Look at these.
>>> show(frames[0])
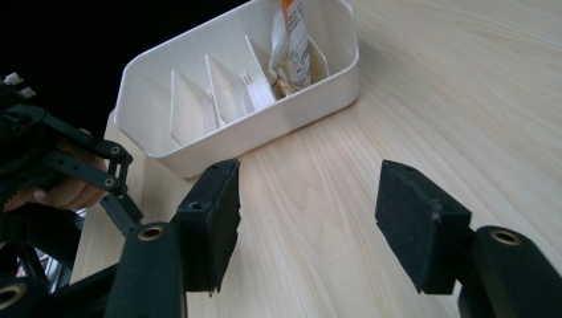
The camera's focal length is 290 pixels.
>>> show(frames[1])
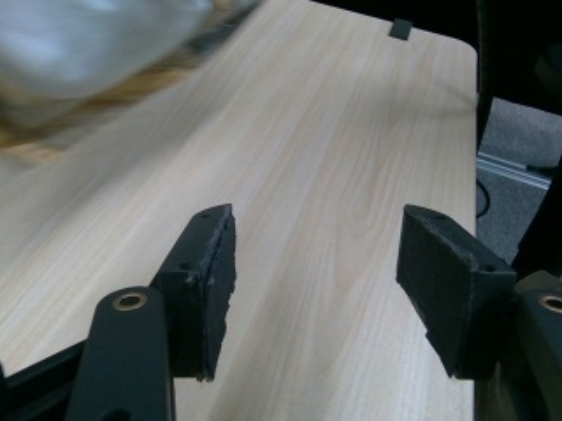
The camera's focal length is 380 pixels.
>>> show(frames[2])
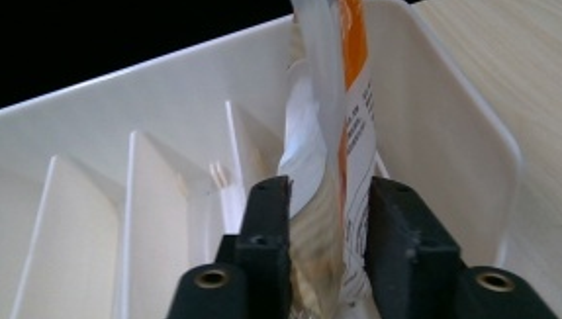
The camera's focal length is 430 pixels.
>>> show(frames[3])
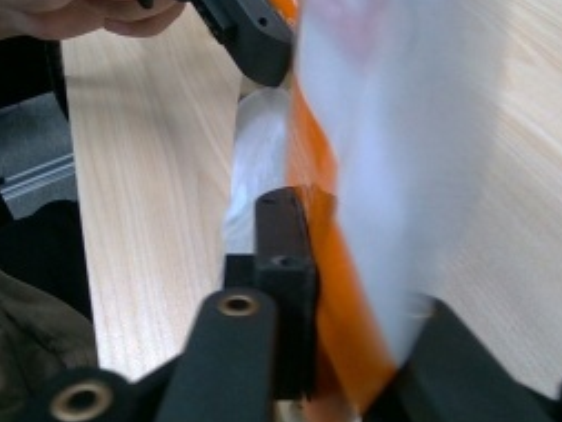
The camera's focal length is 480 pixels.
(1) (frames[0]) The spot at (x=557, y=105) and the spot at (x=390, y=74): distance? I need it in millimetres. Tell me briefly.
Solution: Estimated: 142 millimetres.
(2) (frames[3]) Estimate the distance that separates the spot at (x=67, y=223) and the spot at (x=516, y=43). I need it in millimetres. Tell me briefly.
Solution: 324 millimetres or so.
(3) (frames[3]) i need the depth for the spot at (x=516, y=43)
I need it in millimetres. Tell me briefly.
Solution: 277 millimetres.
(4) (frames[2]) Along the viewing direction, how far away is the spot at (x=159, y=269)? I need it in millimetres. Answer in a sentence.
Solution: It's roughly 213 millimetres from the lens.
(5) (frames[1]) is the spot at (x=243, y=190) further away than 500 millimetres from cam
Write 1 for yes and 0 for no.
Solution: 0
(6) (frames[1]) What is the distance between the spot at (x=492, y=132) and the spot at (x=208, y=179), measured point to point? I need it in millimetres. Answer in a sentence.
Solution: My estimate is 1417 millimetres.
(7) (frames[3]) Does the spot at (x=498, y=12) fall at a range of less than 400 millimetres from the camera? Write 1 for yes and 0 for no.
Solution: 1
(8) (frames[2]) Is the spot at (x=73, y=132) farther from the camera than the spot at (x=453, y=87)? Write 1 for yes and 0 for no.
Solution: 1
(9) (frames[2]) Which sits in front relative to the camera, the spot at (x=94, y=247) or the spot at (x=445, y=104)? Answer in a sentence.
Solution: The closer one is the spot at (x=445, y=104).
